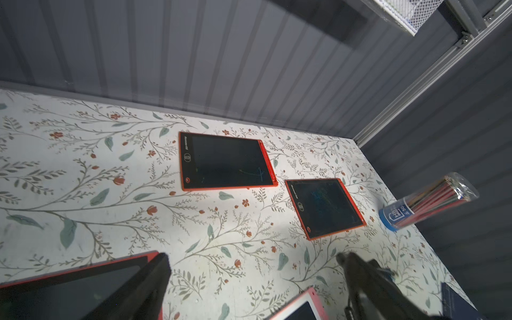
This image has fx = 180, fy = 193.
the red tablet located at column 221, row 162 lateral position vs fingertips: left 79 millimeters
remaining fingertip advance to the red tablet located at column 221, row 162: 302 millimeters
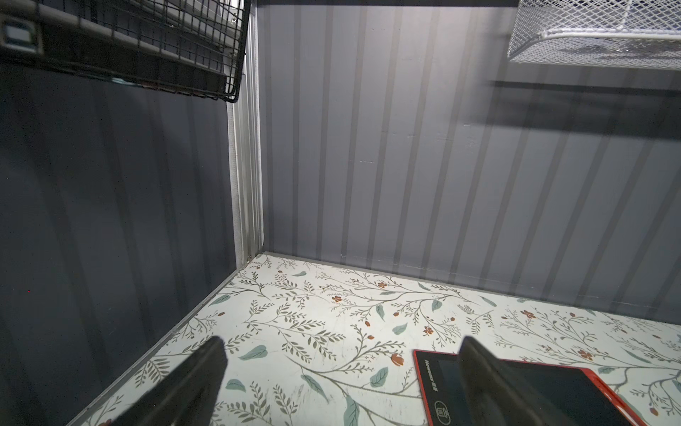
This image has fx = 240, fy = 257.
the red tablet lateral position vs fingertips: right 268 millimeters
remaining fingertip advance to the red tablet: 96 millimeters
